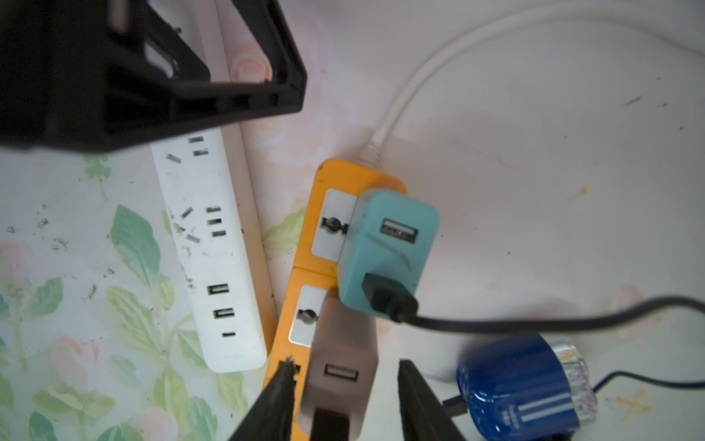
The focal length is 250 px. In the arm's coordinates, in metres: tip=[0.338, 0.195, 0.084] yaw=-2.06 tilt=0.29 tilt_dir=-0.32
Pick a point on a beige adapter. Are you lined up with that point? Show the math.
Beige adapter: at (343, 359)
Spot straight below the gripper: (347, 371)
Error right in the image: about -0.002 m
Error up in the image: about 0.007 m
Image right, in the arm's axes = (cos(yaw), sin(yaw)) = (cos(-2.06), sin(-2.06)) = (-0.470, -0.883)
Image up, in the arm's axes = (-sin(yaw), cos(yaw)) = (0.883, -0.470)
Move = error right * image right + error up * image up = -0.002 * (-0.470, -0.883) + 0.007 * (0.883, -0.470) = (0.007, -0.002) m
Goal = tip + move = (0.338, 0.195) + (0.007, -0.002) = (0.345, 0.193) m
Distance to move = sqrt(0.007^2 + (-0.002)^2) = 0.007 m
Lined up (within 0.02 m)? 0.007 < 0.02, so yes
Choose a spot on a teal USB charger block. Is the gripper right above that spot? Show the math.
Teal USB charger block: at (393, 228)
Spot straight below the gripper: (347, 371)
Error right in the image: about 0.017 m
Error up in the image: about 0.051 m
Image right, in the arm's axes = (cos(yaw), sin(yaw)) = (cos(-2.06), sin(-2.06)) = (-0.470, -0.883)
Image up, in the arm's axes = (-sin(yaw), cos(yaw)) = (0.883, -0.470)
Move = error right * image right + error up * image up = 0.017 * (-0.470, -0.883) + 0.051 * (0.883, -0.470) = (0.037, -0.039) m
Goal = tip + move = (0.338, 0.195) + (0.037, -0.039) = (0.375, 0.156) m
Distance to move = sqrt(0.037^2 + (-0.039)^2) = 0.054 m
Lined up (within 0.02 m)? 0.054 >= 0.02, so no
